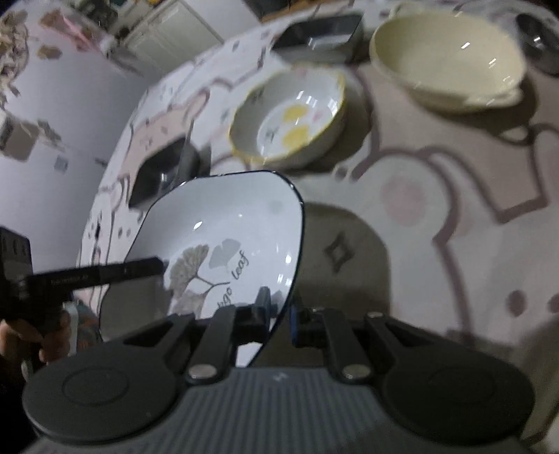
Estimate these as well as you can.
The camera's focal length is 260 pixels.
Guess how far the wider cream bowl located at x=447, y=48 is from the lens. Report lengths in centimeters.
around 23.6 cm

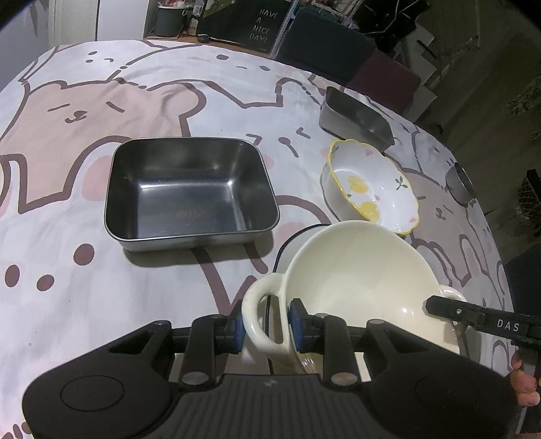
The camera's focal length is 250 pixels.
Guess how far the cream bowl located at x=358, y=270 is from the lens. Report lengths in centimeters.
around 21.8 cm

